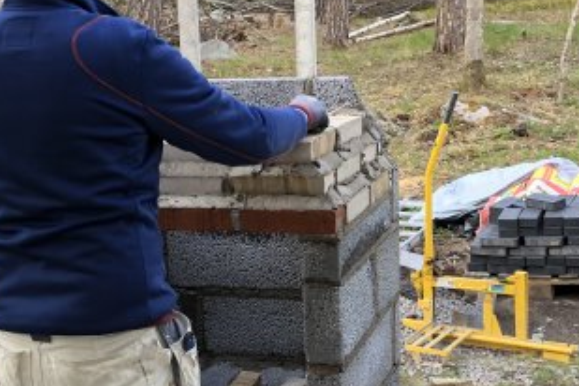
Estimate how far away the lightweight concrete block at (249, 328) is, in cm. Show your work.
Edges: (193, 317), (305, 326)
Real size ≈ 40.0 cm
Size in pixels = √((305 − 193)² + (326 − 317)²) = 112 px
Focal length ≈ 1060 px
Distance from the camera = focal length × real size ÷ size in pixels = 1060 × 40.0 ÷ 112 = 378.6 cm
